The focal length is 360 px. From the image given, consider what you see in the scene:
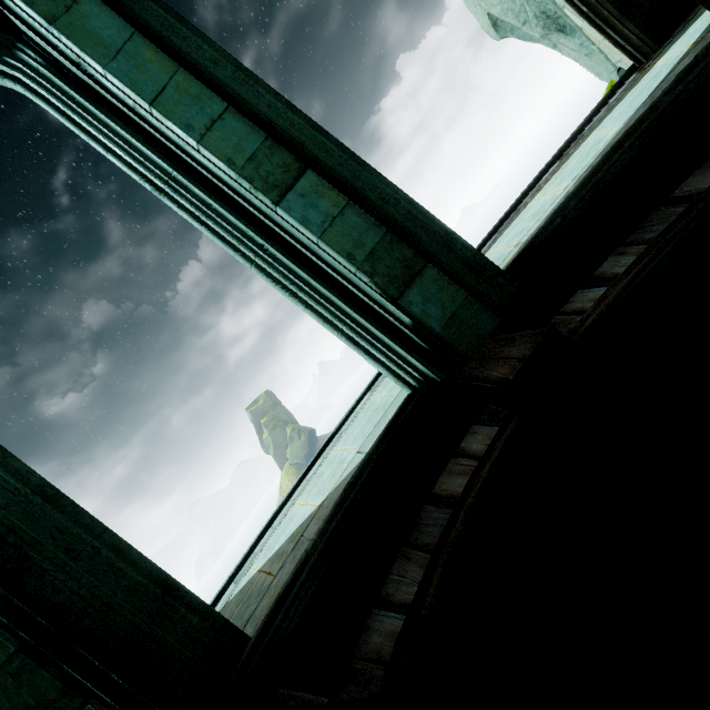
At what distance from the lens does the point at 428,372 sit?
10.3ft

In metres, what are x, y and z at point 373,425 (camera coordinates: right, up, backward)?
(0.21, -0.81, -4.10)

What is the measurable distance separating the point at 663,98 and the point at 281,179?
9.84ft

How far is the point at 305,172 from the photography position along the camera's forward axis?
277cm

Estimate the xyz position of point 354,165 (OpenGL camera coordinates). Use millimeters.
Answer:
(-5, 1606, -3014)

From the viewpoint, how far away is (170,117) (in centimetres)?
275

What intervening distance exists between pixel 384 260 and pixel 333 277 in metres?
0.55

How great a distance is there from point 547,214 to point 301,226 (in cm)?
262

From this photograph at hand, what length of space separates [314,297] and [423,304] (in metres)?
0.98

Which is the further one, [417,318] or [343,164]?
[343,164]

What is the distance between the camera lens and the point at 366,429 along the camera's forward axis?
14.0ft

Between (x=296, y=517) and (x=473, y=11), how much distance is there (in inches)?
470

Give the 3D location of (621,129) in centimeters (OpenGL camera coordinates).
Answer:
(255, 216, -340)

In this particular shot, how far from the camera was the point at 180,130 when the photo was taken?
9.03 ft

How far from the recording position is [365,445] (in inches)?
147

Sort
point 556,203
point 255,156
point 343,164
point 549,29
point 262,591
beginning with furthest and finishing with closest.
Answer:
point 549,29 → point 556,203 → point 262,591 → point 343,164 → point 255,156

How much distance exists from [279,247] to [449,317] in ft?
5.17

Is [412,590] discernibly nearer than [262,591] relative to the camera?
Yes

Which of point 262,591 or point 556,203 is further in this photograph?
point 556,203

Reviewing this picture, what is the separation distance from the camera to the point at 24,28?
9.39ft

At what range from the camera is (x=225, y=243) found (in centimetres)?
318

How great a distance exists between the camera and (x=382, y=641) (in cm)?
220

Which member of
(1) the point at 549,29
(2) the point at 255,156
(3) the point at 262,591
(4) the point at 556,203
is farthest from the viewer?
(1) the point at 549,29
